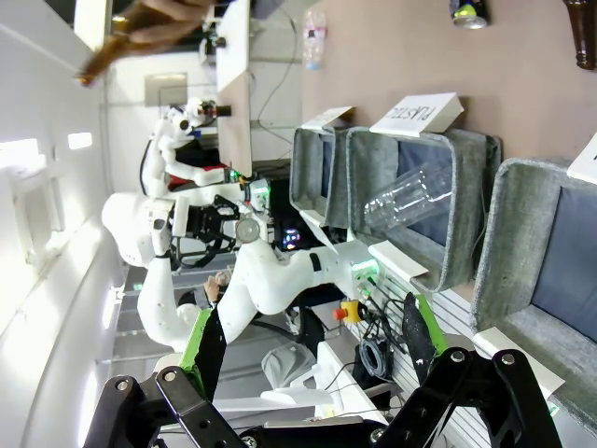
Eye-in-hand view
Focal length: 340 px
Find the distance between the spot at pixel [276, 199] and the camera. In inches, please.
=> 86.2 in
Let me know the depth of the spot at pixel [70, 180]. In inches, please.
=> 124.3 in
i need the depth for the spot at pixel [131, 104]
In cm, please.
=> 472.1 cm
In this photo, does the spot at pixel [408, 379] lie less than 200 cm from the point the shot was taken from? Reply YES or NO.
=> YES
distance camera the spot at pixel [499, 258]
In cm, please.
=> 36.3 cm
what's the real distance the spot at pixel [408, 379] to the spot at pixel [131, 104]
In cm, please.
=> 542.3 cm
